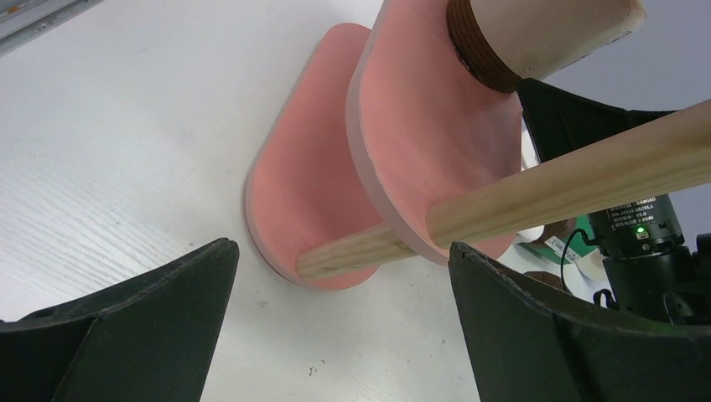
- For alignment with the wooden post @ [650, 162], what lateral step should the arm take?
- Something like 0.121 metres to the right.
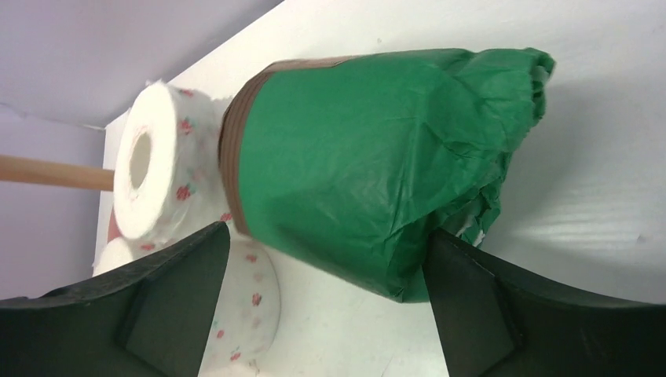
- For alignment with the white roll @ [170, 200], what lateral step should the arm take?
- Something like 0.095 metres to the left.
